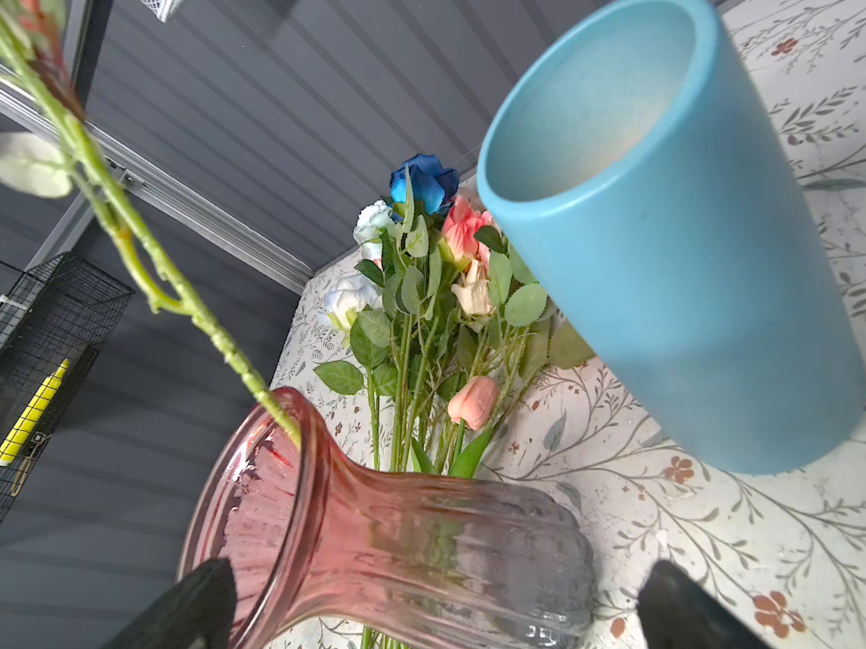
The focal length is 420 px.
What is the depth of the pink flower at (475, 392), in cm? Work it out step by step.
Actual span ≈ 3.9 cm
Edge pixels: (464, 422), (482, 376)
Apparent span = √((482 - 464)² + (422 - 376)²) = 49 px
Depth = focal length × actual span / apparent span = 420 × 3.9 / 49 = 33.4 cm
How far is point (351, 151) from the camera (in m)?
0.634
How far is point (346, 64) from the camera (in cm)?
52.0
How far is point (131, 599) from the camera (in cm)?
65.8
